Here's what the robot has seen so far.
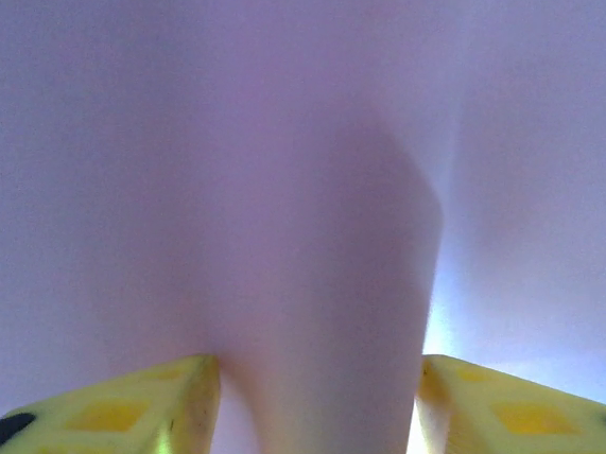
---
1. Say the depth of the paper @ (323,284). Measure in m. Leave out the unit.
0.090
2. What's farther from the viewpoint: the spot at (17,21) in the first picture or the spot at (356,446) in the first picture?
spot at (356,446) in the first picture
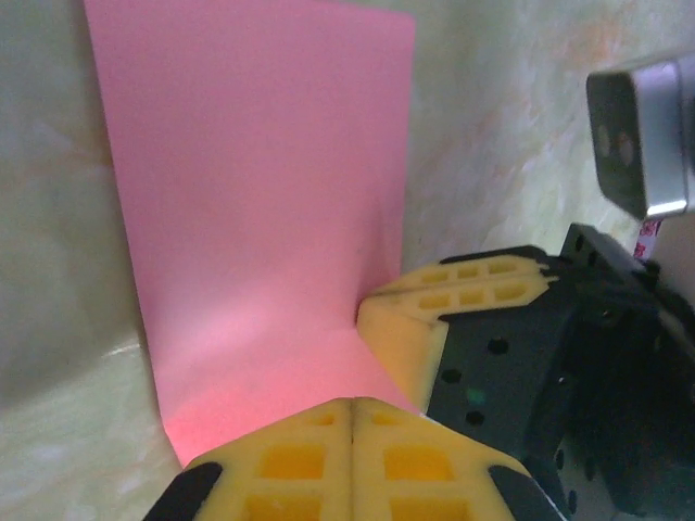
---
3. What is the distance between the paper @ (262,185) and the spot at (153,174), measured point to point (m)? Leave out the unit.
0.029
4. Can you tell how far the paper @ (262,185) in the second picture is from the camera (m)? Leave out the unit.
0.113
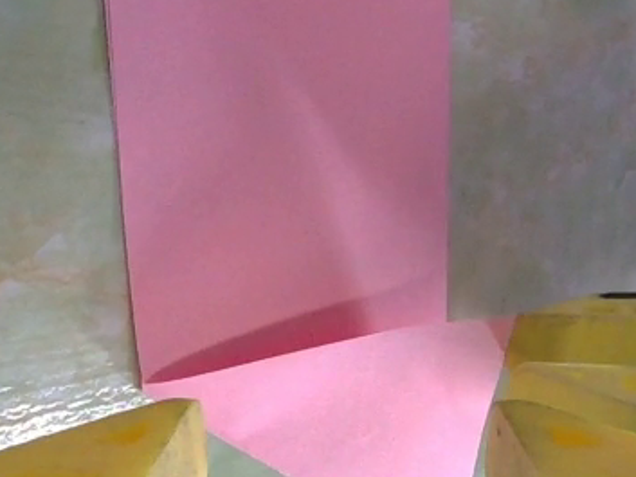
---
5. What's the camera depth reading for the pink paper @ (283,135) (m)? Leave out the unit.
0.164
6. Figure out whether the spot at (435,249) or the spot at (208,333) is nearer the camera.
spot at (208,333)
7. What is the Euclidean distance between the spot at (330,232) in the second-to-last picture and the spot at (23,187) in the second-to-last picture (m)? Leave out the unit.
0.081
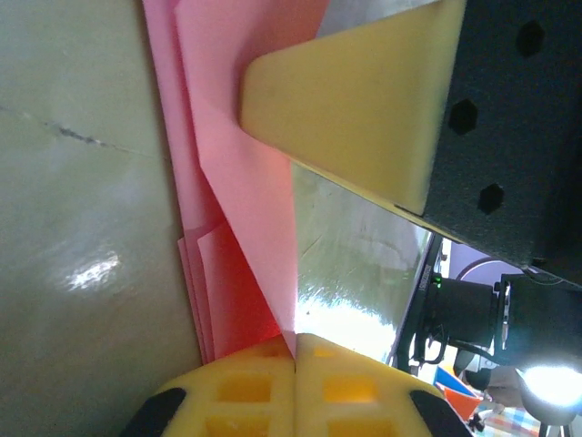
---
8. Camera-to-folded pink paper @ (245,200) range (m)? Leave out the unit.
0.079
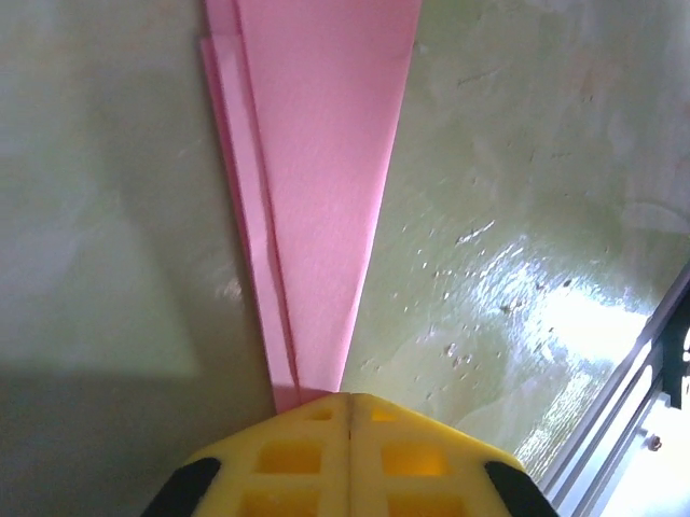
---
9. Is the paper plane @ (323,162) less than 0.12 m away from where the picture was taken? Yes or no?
yes
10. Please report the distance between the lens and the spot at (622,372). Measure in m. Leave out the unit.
0.211
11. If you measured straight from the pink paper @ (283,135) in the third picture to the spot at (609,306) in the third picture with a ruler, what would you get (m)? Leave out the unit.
0.113
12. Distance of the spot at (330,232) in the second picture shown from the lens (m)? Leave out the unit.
0.137
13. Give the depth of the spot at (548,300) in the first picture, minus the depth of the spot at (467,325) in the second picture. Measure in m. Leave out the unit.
-0.030
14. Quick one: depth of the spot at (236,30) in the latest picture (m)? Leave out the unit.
0.065
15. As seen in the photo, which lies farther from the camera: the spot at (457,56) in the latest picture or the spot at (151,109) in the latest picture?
spot at (457,56) in the latest picture
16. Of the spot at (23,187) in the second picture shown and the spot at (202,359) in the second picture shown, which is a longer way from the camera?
spot at (202,359) in the second picture shown
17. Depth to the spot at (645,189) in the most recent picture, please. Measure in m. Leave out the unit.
0.182
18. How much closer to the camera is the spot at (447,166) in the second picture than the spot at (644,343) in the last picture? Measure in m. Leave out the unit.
0.049
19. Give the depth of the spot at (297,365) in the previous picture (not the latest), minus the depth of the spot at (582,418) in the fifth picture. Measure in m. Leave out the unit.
-0.116
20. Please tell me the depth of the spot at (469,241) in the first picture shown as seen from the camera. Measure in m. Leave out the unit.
0.087
